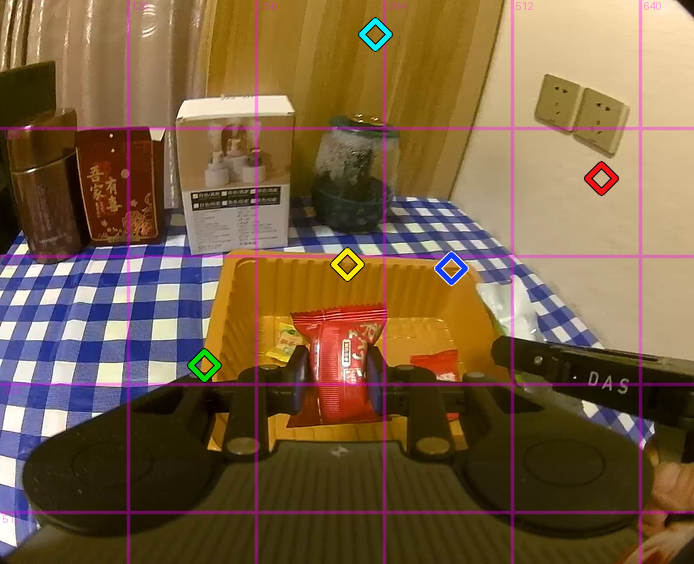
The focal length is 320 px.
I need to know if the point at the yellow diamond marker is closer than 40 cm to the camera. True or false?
True

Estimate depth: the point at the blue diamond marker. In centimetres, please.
34.9

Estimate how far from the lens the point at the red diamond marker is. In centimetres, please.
35.2

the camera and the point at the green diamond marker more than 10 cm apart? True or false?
True

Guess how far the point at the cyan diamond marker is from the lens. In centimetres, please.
40.8

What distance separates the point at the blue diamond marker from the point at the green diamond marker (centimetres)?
27.3

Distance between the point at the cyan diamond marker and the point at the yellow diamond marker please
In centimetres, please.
38.3

